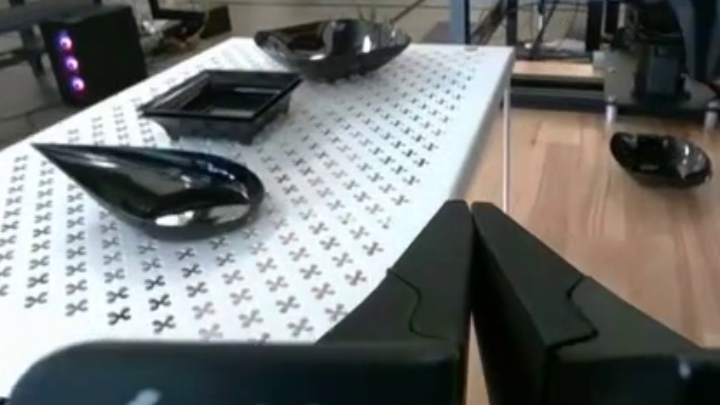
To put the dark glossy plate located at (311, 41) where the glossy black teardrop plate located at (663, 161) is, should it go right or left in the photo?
right
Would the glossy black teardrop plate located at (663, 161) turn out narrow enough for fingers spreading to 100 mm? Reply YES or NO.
YES
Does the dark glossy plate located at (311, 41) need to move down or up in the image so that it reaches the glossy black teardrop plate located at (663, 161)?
down
